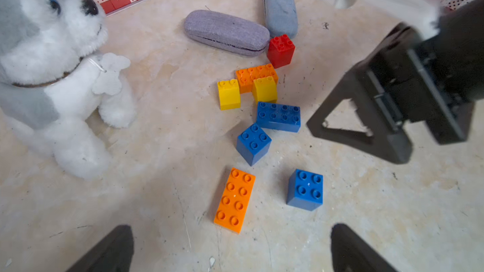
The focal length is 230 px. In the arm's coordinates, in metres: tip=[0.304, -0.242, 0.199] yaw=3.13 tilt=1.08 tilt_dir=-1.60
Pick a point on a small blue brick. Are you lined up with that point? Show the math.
Small blue brick: at (305, 182)
Going straight down, the gripper lands at: (226, 261)
Gap right in the image ≈ 0.090 m
Gap up in the image ≈ 0.070 m
Image right, in the arm's axes = (cos(yaw), sin(yaw)) = (cos(3.13), sin(3.13)) = (-1.000, 0.012)
Image up, in the arm's axes = (-sin(yaw), cos(yaw)) = (-0.012, -1.000)
Move = gap right * image right + gap up * image up = 0.090 * (-1.000, 0.012) + 0.070 * (-0.012, -1.000) = (-0.091, -0.069) m
New position = tip + move = (0.304, -0.242) + (-0.091, -0.069) = (0.213, -0.311) m
Length of the move = sqrt((-0.091)^2 + (-0.069)^2) = 0.114 m
Lined up (within 0.02 m)? 0.114 >= 0.02, so no
